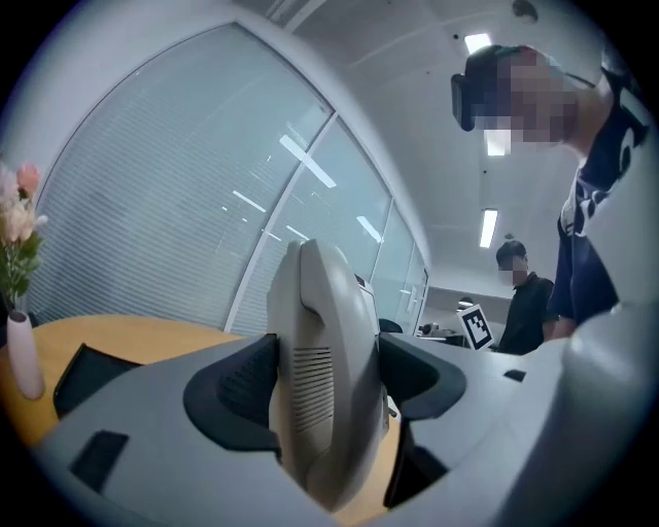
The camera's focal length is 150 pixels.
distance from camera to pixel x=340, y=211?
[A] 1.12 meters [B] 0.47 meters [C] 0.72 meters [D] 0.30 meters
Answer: A
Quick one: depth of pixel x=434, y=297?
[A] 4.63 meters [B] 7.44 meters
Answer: A
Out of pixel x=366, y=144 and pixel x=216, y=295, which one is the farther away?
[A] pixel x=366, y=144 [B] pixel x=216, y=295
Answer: A
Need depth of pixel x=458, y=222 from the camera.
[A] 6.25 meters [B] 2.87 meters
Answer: B
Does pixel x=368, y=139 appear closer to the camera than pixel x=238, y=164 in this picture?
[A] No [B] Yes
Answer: A
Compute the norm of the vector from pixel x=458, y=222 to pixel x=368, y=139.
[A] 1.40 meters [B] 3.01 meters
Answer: B
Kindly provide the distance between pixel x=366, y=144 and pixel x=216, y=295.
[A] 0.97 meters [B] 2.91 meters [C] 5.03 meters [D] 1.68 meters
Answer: D
